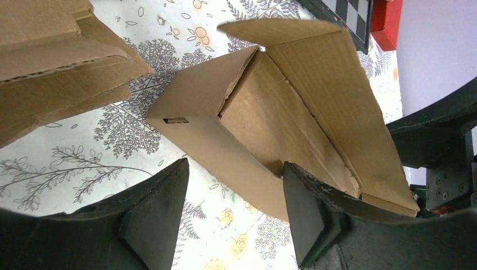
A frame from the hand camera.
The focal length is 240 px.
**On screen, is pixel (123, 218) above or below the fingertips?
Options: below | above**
below

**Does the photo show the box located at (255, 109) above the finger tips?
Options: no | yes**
yes

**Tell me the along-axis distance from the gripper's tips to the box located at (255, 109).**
14 millimeters.

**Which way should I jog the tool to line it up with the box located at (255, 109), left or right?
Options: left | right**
right

